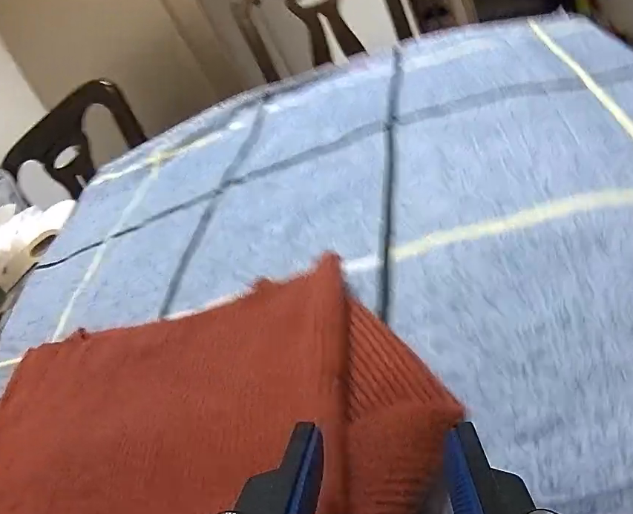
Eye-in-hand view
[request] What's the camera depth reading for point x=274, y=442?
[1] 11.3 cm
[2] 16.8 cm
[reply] [2] 16.8 cm
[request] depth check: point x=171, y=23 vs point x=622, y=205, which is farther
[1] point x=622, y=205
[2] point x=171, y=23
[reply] [2] point x=171, y=23
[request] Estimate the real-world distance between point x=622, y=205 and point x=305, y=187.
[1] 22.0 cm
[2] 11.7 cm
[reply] [1] 22.0 cm
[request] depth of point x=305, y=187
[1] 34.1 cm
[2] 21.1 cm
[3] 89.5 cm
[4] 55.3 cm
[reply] [1] 34.1 cm
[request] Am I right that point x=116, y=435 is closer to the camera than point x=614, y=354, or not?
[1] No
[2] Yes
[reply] [1] No
